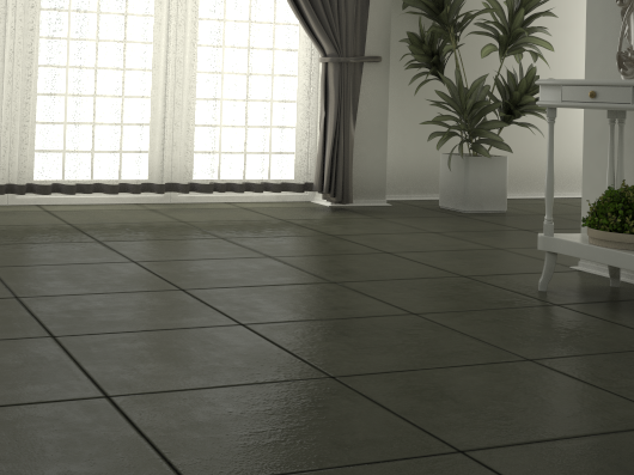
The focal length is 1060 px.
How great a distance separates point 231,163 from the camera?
647 centimetres

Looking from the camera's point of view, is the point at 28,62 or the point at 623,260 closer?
the point at 623,260

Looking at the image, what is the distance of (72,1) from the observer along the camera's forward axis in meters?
5.87

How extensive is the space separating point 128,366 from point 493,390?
3.05 feet

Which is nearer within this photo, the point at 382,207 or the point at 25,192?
the point at 25,192

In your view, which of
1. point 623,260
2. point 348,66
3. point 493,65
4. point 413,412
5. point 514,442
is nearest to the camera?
point 514,442

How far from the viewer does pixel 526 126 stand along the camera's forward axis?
6.67 meters

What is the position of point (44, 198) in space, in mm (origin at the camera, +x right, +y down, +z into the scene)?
(-1618, -231, 6275)

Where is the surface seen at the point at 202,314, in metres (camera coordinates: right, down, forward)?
(-0.37, 0.24, 3.48)

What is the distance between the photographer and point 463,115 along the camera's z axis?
6582 mm

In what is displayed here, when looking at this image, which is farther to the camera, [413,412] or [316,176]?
[316,176]

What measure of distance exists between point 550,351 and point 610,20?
1839mm

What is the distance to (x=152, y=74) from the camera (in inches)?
244

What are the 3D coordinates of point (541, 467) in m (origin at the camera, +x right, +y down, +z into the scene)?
(0.44, 0.44, 2.21)

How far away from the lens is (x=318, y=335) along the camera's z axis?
3.25 m

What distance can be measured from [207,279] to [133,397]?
1562 millimetres

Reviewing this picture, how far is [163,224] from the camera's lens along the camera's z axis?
5629mm

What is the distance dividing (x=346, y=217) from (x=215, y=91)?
108 centimetres

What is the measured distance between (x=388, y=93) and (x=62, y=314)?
12.9 ft

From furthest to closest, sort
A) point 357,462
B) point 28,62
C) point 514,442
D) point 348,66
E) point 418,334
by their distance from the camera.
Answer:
1. point 348,66
2. point 28,62
3. point 418,334
4. point 514,442
5. point 357,462

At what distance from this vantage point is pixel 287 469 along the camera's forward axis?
2133mm

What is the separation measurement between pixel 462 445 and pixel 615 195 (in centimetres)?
184

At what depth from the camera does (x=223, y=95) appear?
21.0 feet
